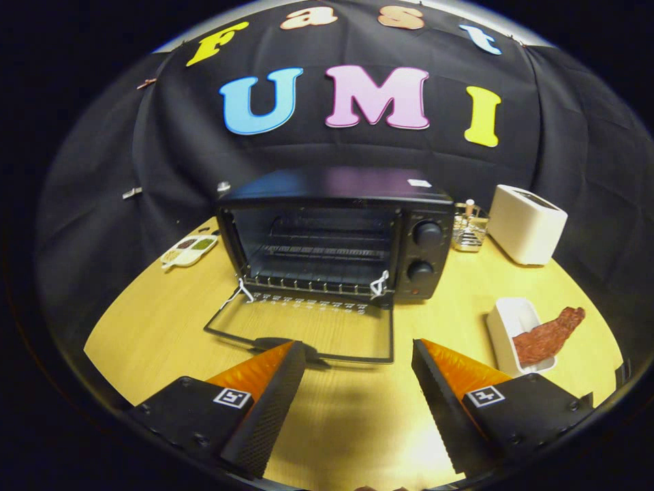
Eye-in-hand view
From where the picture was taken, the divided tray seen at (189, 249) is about 53.5 cm away.
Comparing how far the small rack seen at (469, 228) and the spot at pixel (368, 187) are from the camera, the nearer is the spot at pixel (368, 187).
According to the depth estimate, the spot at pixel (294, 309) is 34.2 cm from the camera.
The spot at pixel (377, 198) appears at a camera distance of 24.8 cm.
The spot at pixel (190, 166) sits 71.2 cm from the camera.
